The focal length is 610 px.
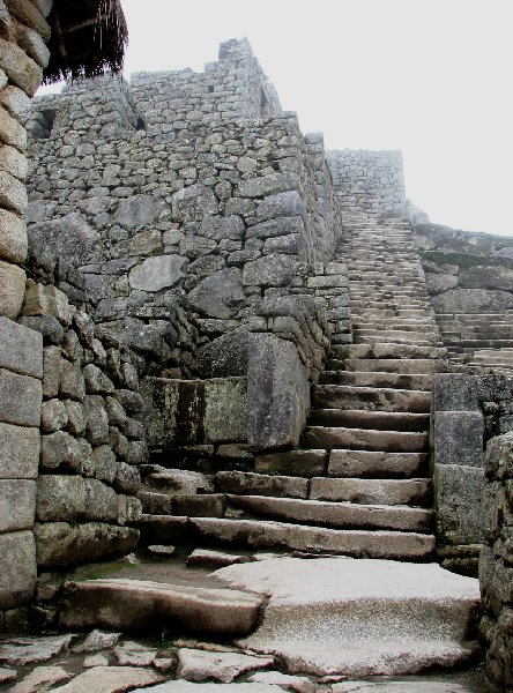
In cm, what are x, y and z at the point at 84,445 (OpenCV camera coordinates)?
(-101, 58, 360)

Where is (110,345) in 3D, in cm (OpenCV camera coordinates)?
(-101, 0, 422)

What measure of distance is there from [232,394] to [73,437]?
2.57 meters

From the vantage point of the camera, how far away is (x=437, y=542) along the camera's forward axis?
4.13m

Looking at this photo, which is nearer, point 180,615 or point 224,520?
point 180,615

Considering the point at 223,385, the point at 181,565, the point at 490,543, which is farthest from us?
the point at 223,385

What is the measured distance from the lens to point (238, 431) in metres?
5.82

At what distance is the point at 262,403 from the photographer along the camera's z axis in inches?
216

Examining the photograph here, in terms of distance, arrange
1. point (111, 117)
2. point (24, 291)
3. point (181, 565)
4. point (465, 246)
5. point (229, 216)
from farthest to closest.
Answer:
point (465, 246), point (111, 117), point (229, 216), point (181, 565), point (24, 291)

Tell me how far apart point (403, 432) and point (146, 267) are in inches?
185

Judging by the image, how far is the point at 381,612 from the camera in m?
2.93

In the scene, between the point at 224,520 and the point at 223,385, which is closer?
the point at 224,520

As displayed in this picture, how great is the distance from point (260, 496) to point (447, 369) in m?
3.21

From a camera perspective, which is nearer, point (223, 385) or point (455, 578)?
point (455, 578)

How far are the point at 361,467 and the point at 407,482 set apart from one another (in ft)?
1.49

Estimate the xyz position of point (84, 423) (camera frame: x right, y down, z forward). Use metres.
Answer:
(-1.02, 0.46, 3.64)

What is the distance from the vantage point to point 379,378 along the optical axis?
6.80 metres

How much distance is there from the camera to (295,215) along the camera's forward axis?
8.36 meters

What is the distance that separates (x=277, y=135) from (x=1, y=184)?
251 inches

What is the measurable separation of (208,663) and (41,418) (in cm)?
150

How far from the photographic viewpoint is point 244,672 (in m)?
2.54

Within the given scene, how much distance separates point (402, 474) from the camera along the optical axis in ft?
16.8

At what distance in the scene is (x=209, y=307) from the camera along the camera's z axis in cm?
816
